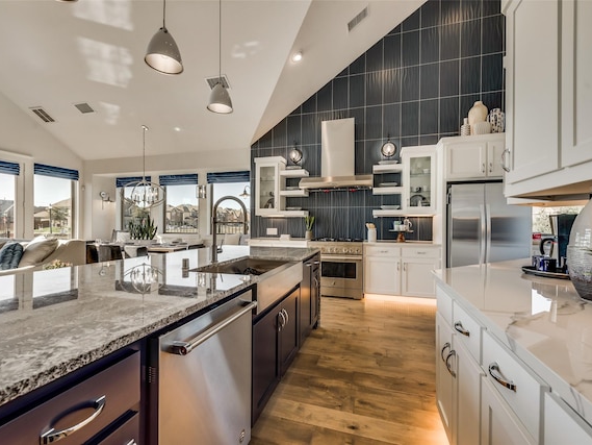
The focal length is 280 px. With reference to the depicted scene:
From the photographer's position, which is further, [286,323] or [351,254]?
[351,254]

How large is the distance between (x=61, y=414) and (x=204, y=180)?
254 inches

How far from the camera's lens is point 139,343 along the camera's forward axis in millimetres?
768

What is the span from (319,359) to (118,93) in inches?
204

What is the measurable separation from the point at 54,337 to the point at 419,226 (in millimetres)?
4636

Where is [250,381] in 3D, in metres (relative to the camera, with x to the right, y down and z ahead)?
(-0.22, 0.78, 1.35)

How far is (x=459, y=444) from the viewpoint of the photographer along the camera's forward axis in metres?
1.11

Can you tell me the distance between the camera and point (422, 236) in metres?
4.48

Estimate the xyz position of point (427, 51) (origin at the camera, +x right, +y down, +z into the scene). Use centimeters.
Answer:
(214, -278, 444)

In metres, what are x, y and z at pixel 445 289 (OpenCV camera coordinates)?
(0.74, 0.33, 1.35)

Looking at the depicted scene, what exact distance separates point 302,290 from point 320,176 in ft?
9.66

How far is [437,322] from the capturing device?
1.57 m

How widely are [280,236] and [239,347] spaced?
158 inches

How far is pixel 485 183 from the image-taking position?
3356mm

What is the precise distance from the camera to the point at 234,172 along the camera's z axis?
6439 mm

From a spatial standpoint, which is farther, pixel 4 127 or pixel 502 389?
pixel 4 127

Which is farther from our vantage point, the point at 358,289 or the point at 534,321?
the point at 358,289

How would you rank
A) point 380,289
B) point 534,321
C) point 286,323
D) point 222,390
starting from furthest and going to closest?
1. point 380,289
2. point 286,323
3. point 222,390
4. point 534,321

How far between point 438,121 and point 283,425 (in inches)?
181

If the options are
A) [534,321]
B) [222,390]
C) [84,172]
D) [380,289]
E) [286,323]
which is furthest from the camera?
[84,172]

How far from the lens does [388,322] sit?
318 centimetres

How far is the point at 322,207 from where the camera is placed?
5.02m

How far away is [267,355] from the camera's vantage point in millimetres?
1616
